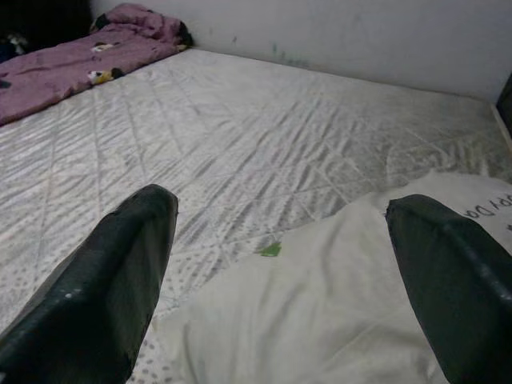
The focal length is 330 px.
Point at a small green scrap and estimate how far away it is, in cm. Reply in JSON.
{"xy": [270, 249], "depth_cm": 43.0}
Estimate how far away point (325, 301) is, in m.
0.324
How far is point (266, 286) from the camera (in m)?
0.359
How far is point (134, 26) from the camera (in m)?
1.489
